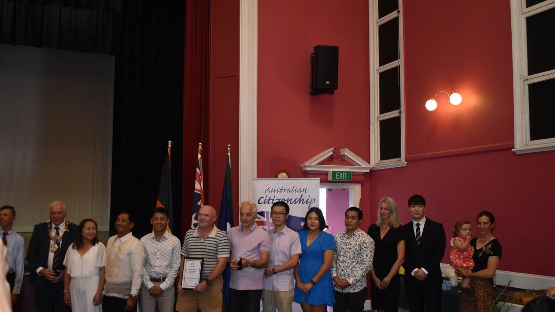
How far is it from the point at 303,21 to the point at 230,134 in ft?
6.89

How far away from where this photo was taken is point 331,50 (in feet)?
23.7

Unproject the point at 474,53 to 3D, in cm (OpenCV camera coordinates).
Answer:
(251, -130, 615)

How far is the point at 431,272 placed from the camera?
4.61 m

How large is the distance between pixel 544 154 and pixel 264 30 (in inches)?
163

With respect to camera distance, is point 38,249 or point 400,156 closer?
point 38,249

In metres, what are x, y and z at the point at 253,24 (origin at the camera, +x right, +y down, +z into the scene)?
(-0.36, -1.96, 7.18)

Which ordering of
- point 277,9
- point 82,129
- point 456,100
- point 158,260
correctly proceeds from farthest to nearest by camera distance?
point 82,129
point 277,9
point 456,100
point 158,260

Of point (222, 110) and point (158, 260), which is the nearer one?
point (158, 260)

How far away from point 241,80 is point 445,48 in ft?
9.45

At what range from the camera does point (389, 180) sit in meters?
7.43

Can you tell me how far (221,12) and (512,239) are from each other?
5143 mm

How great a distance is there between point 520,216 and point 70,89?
11181 millimetres

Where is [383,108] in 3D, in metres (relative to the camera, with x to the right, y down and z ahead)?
(1.69, -0.75, 7.70)

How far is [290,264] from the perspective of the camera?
455 centimetres

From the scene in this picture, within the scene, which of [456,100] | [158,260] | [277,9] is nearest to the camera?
[158,260]

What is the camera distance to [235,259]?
461 cm

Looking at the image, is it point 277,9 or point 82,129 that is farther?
point 82,129

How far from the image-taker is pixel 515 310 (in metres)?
4.77

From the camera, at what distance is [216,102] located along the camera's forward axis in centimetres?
729

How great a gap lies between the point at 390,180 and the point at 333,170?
901 mm

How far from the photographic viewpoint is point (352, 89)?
7.79m

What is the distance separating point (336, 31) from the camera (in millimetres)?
7734
